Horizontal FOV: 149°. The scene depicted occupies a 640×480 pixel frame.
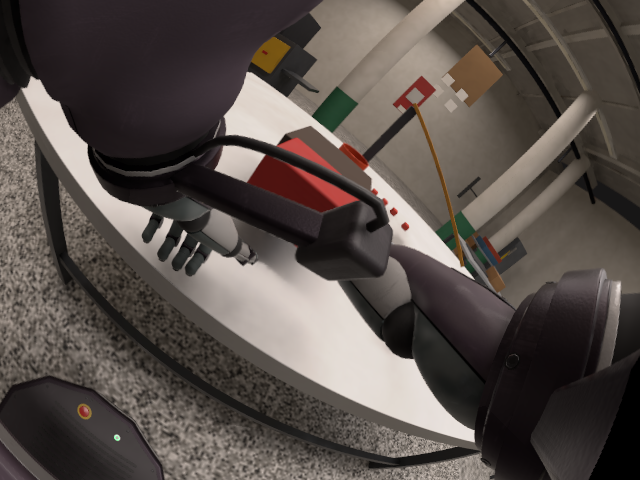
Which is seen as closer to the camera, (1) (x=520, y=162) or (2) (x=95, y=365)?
(2) (x=95, y=365)

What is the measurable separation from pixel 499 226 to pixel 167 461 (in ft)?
31.797

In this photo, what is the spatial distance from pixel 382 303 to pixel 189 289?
25.6cm

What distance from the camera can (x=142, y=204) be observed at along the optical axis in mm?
80

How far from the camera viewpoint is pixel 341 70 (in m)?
6.310

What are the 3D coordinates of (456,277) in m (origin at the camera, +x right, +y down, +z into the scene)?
(0.048, 0.013, 0.076)

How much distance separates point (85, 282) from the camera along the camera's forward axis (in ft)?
1.884

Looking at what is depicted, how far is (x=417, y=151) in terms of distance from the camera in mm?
7124

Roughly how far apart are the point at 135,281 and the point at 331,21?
841.8 centimetres

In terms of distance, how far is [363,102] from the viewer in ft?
22.047

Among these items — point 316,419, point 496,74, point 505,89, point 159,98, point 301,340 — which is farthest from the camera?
point 505,89

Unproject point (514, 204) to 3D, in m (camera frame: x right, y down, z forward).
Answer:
(7.127, -1.301, 6.931)

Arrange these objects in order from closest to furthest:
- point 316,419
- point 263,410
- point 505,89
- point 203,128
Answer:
point 203,128, point 263,410, point 316,419, point 505,89

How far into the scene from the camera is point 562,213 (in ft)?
15.483

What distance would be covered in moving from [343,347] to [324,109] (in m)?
4.217

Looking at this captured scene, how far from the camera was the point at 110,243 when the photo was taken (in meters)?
0.251

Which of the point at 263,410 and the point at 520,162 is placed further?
the point at 520,162

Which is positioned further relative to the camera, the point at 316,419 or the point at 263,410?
the point at 316,419

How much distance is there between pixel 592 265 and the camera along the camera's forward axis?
10.382ft

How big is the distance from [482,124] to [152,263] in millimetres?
8805

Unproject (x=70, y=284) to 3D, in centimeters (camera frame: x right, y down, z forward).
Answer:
(-109.1, 19.5, 65.8)

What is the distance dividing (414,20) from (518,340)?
4.682 meters

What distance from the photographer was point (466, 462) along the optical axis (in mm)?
1383
